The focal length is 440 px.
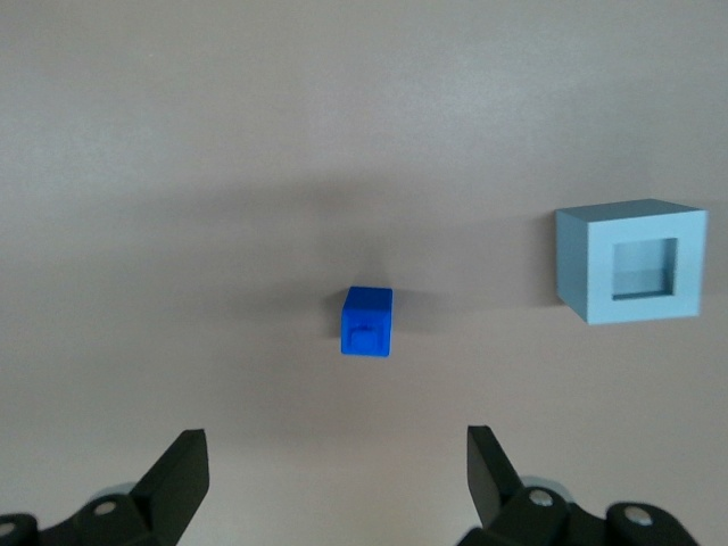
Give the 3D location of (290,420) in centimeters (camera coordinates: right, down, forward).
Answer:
(-9.2, 17.3, 51.5)

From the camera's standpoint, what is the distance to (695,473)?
499 millimetres

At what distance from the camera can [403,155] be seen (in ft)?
1.39

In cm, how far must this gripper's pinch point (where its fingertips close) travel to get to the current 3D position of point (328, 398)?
36.3

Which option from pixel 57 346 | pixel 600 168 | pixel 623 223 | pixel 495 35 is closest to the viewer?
pixel 623 223

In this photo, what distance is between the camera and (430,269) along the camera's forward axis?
45.4cm

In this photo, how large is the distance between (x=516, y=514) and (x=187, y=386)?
0.49 m

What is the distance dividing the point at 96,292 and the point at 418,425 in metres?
0.39

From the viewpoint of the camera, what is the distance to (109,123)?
43.4cm

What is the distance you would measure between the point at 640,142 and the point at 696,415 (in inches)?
12.13

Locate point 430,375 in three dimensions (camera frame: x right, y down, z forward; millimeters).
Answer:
(68, 114, 487)

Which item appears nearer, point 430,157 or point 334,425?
point 430,157

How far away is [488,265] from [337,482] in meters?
0.32

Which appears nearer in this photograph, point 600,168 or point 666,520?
point 666,520

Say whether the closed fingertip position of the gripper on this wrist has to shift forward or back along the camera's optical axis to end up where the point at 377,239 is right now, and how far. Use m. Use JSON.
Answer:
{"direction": "forward", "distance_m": 0.294}

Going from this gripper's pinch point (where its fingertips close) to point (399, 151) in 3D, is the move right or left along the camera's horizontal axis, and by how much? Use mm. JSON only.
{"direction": "right", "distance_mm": 39}

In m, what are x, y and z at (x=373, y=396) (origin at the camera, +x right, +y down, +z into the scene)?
(0.005, 0.140, 0.499)

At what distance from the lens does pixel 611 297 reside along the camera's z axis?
36.9 centimetres

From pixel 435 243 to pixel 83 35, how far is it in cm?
39.3

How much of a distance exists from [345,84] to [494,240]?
0.21 metres

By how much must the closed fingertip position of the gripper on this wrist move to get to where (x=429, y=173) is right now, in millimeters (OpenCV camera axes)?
(68, -151, 273)

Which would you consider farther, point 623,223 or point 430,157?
point 430,157

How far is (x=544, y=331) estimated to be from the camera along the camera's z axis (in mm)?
464

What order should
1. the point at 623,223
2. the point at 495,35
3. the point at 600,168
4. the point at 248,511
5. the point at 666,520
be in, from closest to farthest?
the point at 666,520, the point at 623,223, the point at 495,35, the point at 600,168, the point at 248,511

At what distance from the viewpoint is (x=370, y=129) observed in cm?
42.0

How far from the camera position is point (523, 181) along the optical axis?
423 mm

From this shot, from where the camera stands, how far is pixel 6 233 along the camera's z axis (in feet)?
1.56
